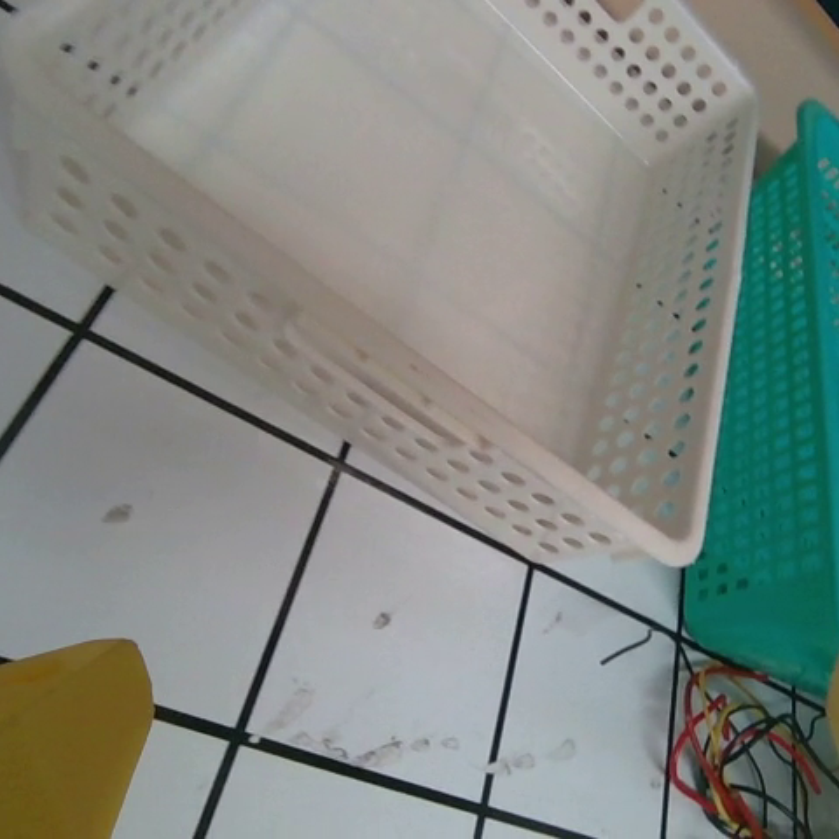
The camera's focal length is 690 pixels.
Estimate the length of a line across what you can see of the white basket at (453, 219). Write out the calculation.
Actual size ~ 26.5 cm
Edges: (110, 282), (738, 282)
Apparent size = 738 - 110 = 628 px
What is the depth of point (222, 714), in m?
0.216
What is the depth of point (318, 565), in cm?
25.0
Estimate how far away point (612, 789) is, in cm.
29.6
